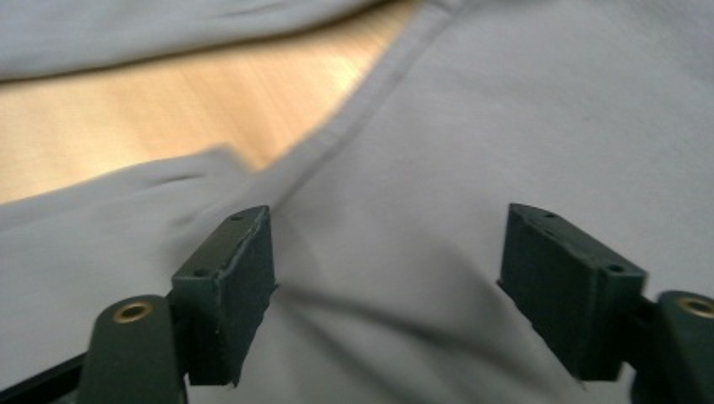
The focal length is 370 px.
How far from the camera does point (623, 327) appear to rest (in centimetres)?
6.8

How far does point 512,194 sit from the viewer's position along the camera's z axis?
139 millimetres

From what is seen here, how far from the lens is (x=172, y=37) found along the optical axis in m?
0.17

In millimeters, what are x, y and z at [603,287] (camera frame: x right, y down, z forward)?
(45, 16, 67)

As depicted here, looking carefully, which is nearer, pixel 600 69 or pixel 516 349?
pixel 516 349

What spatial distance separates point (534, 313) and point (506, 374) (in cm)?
2.8

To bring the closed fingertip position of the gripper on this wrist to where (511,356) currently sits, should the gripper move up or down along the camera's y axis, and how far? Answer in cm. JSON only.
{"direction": "down", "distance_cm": 3.7}

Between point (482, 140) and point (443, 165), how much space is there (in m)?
0.03

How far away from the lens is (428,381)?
10.1 cm

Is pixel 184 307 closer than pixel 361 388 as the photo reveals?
Yes

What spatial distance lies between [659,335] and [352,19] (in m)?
0.18

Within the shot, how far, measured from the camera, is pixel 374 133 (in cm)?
15.7

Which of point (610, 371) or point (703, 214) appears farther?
point (703, 214)

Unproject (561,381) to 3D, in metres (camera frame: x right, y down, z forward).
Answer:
(0.056, 0.049, 0.099)

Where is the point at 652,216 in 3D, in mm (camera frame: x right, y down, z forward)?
(118, 6, 144)

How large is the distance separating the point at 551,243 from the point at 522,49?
133mm

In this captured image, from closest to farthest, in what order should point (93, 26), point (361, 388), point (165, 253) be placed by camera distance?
point (361, 388) → point (165, 253) → point (93, 26)

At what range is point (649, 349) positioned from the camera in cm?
6.3

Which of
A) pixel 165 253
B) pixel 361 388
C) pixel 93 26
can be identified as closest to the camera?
pixel 361 388

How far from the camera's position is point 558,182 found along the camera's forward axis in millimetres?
149

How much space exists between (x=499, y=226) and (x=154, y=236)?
0.427ft

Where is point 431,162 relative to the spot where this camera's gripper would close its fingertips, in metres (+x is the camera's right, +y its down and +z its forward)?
(0.022, -0.022, 0.036)

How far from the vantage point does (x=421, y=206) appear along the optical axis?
0.443ft

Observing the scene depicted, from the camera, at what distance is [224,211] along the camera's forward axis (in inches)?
5.24

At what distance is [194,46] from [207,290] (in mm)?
153

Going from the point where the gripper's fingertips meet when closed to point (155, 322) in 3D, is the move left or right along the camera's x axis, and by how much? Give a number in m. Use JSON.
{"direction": "left", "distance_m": 0.042}

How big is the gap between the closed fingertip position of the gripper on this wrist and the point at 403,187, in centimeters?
3.1
